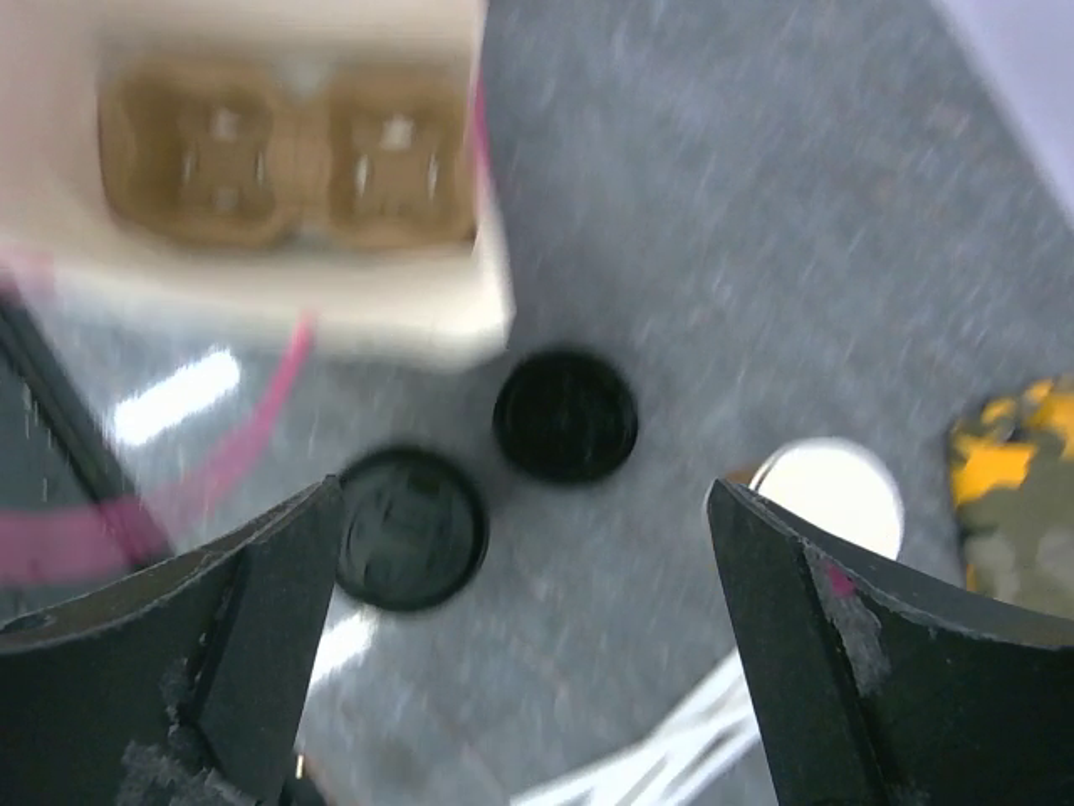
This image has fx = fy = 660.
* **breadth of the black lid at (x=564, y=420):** 0.091 meters
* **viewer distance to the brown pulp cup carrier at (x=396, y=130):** 0.405 meters
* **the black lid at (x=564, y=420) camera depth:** 0.427 meters
